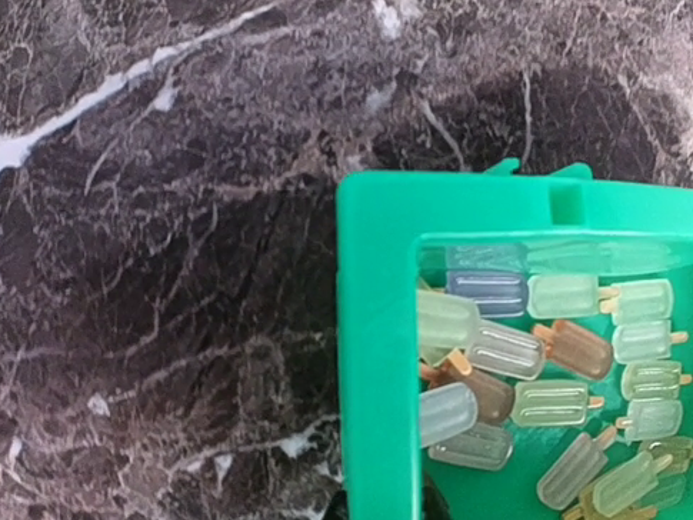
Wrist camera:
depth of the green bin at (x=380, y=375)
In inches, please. Approximately 2.5 in.
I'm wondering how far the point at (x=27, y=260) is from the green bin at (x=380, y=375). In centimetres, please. Approximately 12.4 cm.
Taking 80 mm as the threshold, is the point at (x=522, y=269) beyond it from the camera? Yep.
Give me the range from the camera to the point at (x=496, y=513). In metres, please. Approximately 0.143 m.
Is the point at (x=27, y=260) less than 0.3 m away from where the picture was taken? Yep.
